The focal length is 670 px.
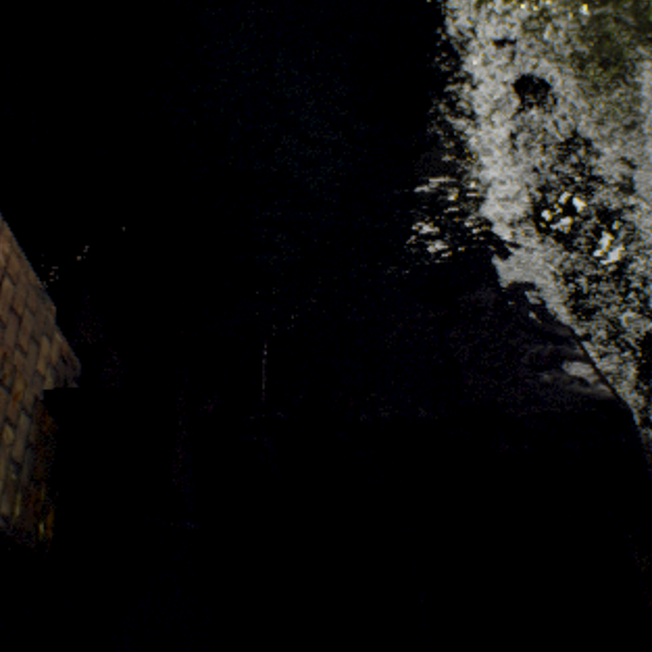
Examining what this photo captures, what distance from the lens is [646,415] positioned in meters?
8.97

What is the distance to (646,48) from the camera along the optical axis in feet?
36.5

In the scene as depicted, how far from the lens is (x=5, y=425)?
180cm

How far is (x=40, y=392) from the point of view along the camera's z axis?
2278 mm

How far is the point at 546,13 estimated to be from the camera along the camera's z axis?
12.4 meters
